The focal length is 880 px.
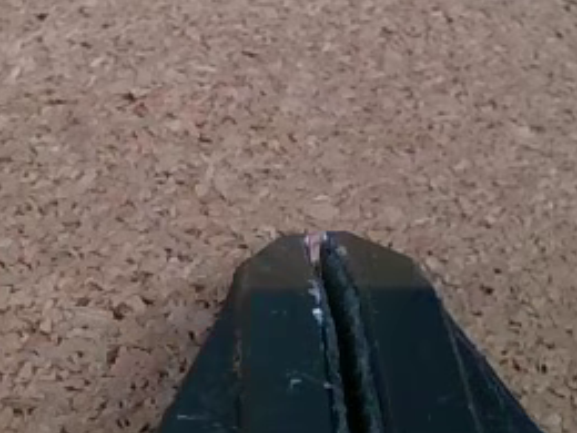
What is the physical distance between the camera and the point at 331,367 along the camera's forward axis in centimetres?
7.6

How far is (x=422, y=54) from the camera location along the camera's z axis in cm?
14.3

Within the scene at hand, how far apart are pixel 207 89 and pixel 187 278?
0.111 feet

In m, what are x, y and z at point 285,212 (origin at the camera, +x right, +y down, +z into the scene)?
(-0.001, -0.001, 0.117)

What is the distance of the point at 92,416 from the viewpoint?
3.69 inches

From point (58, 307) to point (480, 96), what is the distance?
7.4 centimetres

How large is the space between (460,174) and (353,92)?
0.021 metres

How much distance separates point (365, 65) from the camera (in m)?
0.138

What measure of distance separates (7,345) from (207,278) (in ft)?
0.082

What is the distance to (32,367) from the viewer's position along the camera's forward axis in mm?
96

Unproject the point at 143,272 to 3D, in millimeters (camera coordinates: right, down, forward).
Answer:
(-18, 7, 106)

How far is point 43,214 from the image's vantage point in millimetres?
109

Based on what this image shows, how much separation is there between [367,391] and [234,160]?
2.20 inches

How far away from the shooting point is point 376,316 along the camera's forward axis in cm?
7.9

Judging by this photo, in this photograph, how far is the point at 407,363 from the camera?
0.239 ft

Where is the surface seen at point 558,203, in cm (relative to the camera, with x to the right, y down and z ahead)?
(3.8, -0.2, 12.7)

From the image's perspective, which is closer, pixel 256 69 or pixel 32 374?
pixel 32 374

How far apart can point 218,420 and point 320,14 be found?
0.088m

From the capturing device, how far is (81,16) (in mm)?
133
